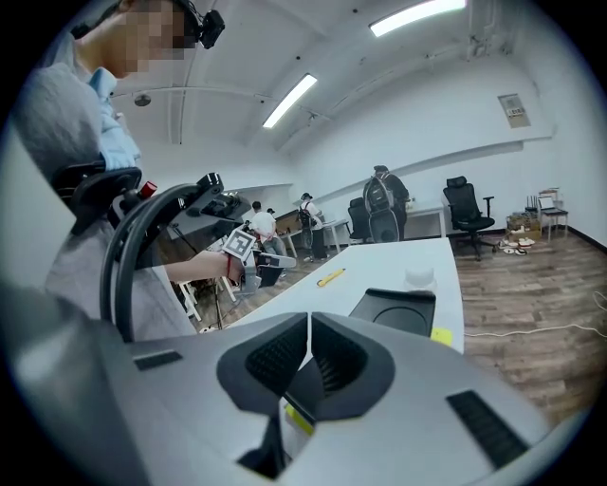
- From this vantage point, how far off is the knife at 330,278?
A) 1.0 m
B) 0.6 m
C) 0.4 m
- B
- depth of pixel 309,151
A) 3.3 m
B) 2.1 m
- A
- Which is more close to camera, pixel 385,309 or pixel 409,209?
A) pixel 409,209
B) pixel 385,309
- B
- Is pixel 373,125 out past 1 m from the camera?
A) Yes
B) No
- A
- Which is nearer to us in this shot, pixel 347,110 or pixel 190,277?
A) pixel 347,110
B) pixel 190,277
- B
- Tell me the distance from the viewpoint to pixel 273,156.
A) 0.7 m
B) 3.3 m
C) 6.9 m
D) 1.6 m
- B
